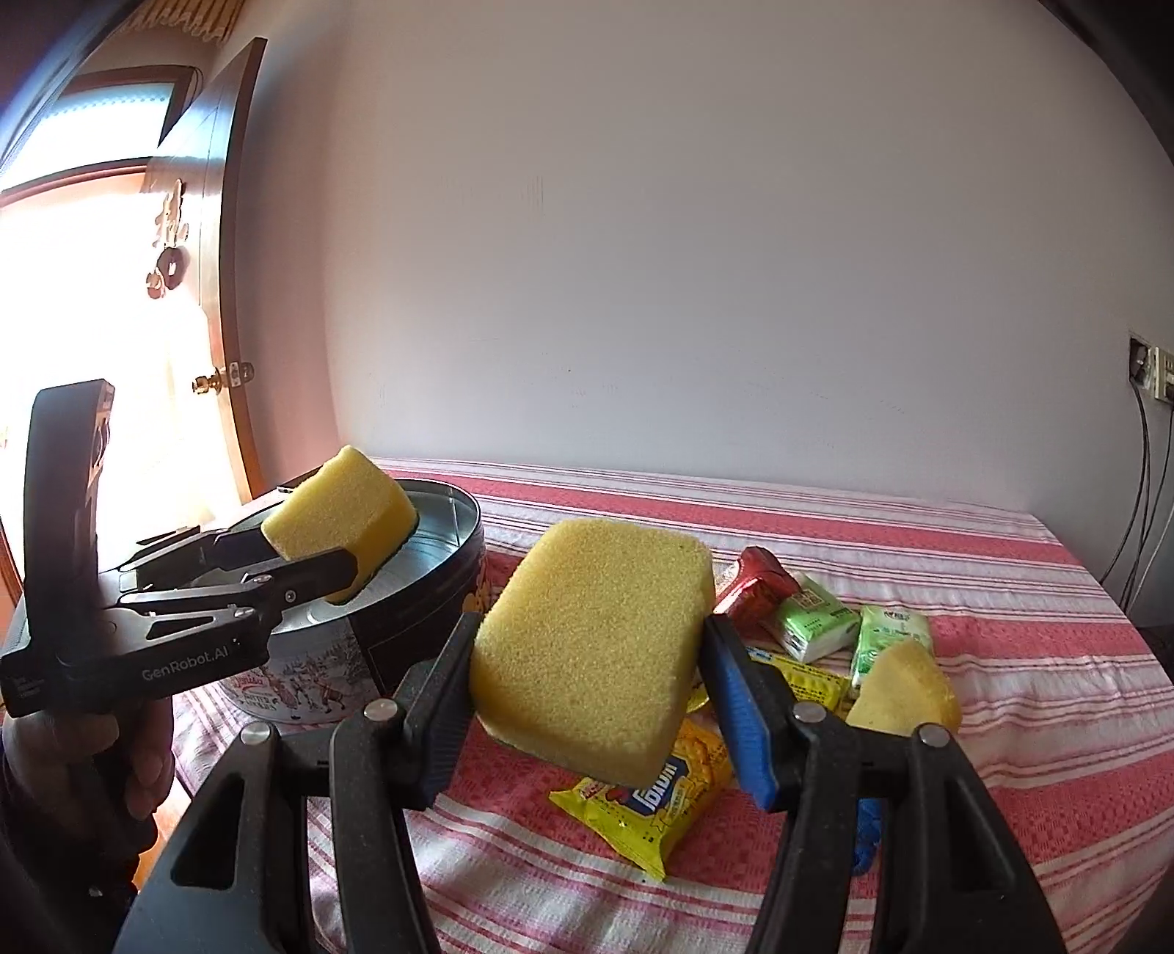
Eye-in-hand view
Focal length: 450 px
Suppose scene points in front of the lens get negative z values. Which object's z is the minimum of the two, the packet at <642, 823> or the sponge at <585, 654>? The packet
Would it be incorrect to say the packet at <642, 823> sits farther from the lens than the sponge? No
